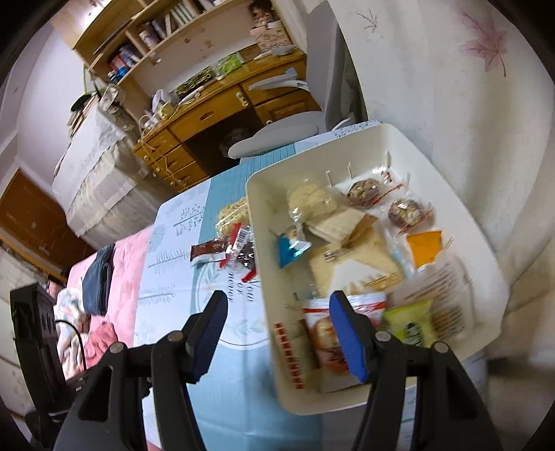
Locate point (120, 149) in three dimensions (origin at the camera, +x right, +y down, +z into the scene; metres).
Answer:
(-1.097, -0.626, 1.076)

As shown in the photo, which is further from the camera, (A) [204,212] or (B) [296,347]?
(A) [204,212]

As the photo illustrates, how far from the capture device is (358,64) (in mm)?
287

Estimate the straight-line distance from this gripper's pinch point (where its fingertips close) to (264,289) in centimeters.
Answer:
9.0

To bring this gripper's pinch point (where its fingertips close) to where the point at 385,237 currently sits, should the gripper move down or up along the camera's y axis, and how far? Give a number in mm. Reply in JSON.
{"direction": "up", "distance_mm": 38}

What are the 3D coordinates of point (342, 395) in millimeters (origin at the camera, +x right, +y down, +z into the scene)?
(65, 159, 165)

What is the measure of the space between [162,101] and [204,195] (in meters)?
1.111

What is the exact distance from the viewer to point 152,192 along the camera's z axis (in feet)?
4.372

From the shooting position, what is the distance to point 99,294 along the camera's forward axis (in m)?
0.727

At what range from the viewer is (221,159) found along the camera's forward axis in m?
1.480

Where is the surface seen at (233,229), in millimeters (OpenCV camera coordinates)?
(-80, -16, 374)

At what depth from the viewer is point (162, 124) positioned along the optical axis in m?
0.969

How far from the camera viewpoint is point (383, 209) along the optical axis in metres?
0.281

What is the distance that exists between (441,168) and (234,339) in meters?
0.384

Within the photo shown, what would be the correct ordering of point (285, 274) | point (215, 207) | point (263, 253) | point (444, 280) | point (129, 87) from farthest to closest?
1. point (129, 87)
2. point (215, 207)
3. point (285, 274)
4. point (263, 253)
5. point (444, 280)

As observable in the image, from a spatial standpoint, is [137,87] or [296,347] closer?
[296,347]

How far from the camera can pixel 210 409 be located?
244 millimetres

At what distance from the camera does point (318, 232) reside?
27.7cm

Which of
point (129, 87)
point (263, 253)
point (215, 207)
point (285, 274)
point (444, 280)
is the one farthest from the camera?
point (129, 87)

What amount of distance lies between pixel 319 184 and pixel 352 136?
98 millimetres

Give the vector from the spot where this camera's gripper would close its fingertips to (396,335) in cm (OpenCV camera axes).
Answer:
(10.8, 5.2, 3.0)

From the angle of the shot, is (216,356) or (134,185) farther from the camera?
(134,185)

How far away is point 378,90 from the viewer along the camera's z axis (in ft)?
0.991

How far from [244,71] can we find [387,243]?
1.131 meters

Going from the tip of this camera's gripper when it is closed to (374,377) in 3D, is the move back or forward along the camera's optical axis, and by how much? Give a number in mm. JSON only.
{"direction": "back", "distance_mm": 70}

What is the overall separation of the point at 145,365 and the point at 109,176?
5.377 ft

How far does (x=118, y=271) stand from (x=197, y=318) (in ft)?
3.333
